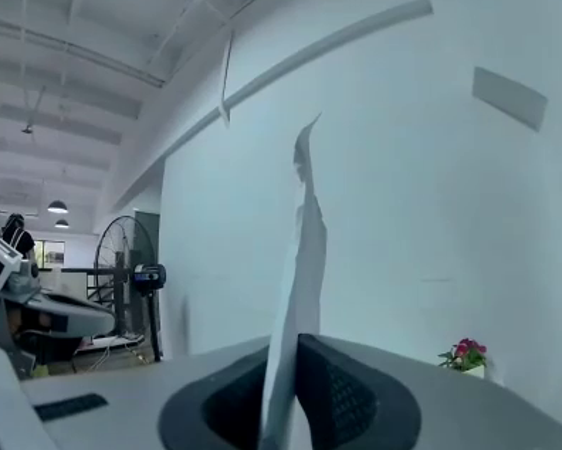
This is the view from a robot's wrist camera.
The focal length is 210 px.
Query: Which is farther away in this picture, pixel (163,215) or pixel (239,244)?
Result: Pixel (163,215) sits farther back.
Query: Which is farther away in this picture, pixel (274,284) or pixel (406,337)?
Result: Pixel (274,284) sits farther back.
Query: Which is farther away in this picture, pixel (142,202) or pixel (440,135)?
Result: Pixel (142,202) sits farther back.
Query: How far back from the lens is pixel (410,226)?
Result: Somewhere near 59.3cm.
